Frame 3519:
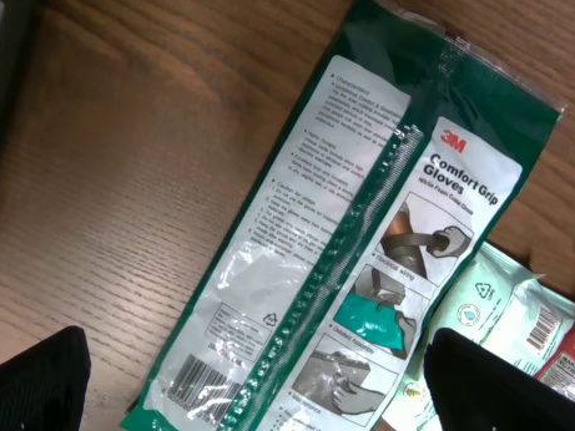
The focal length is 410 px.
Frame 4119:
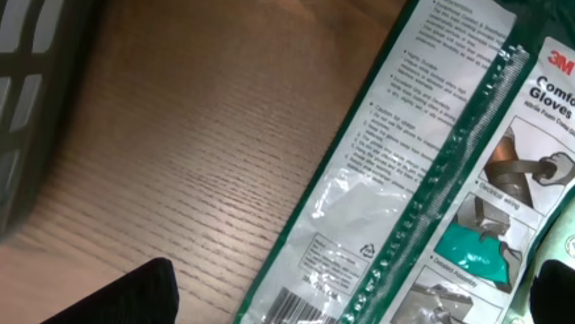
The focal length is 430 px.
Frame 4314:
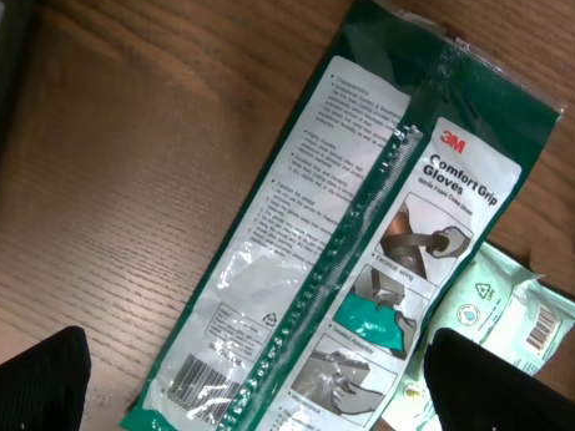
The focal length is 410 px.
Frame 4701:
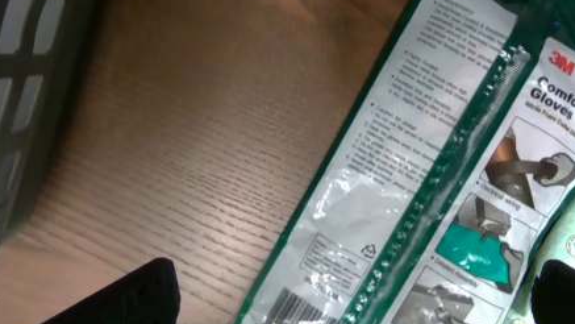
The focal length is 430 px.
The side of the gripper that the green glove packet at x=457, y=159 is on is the right.
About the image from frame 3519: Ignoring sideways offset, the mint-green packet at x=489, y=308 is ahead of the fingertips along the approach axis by 11 centimetres.
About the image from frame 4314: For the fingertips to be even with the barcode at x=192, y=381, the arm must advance 10 centimetres.
